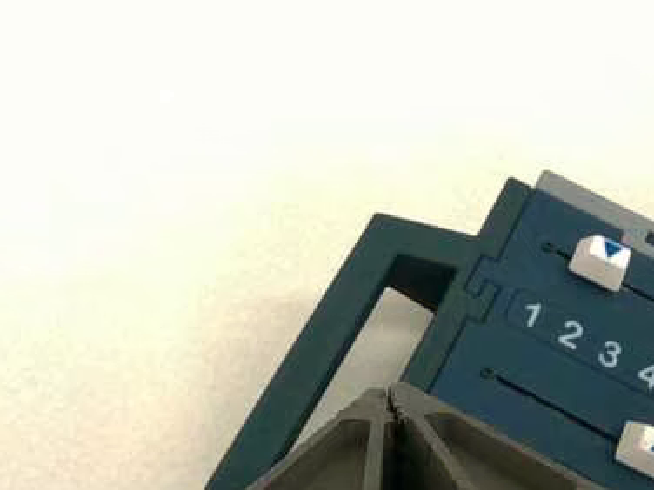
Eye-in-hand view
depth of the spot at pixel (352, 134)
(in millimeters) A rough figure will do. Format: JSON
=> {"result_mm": 400}
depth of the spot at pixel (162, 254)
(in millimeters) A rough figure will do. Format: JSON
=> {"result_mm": 361}
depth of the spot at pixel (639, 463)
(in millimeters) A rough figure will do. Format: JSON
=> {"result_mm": 232}
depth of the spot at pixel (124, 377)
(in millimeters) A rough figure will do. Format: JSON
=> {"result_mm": 332}
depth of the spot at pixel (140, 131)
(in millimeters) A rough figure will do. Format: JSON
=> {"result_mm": 394}
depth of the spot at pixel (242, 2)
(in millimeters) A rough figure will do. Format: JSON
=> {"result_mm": 438}
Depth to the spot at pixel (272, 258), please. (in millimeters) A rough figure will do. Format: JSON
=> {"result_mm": 364}
